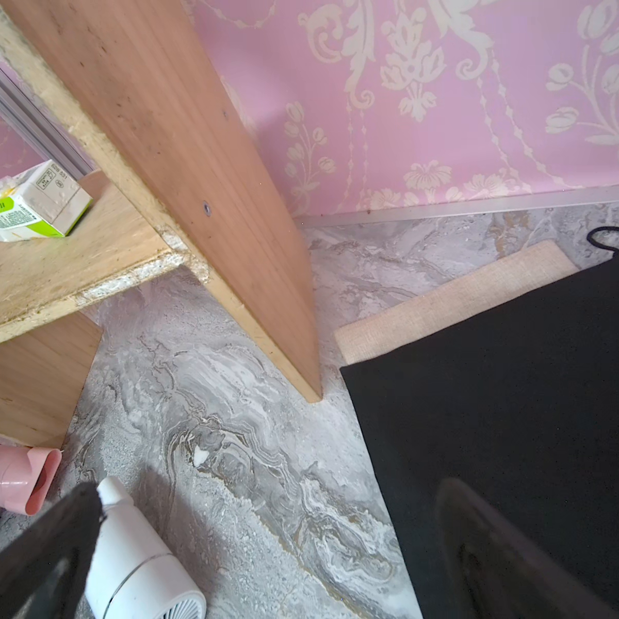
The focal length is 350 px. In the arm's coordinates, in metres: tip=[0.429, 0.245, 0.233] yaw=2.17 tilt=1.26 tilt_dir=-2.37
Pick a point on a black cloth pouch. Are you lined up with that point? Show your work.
Black cloth pouch: pixel (581, 401)
Where the gripper would land if lowered vertically: (410, 595)
Gap right in the picture: about 0.140 m
Gap up in the picture: about 0.090 m
Picture right, in the arm's axes = (cos(yaw), sin(yaw)) = (cos(2.17), sin(2.17)) = (-0.564, 0.826)
Picture up, in the arm's axes = (-sin(yaw), cos(yaw)) = (-0.826, -0.564)
Move = gap right * picture right + gap up * picture up = 0.140 * (-0.564, 0.826) + 0.090 * (-0.826, -0.564) = (-0.153, 0.065) m
Goal = tip + move = (0.429, 0.245) + (-0.153, 0.065) = (0.276, 0.310) m
Length of the move = sqrt((-0.153)^2 + 0.065^2) = 0.166 m
Lined up (within 0.02 m)? 0.166 >= 0.02, so no
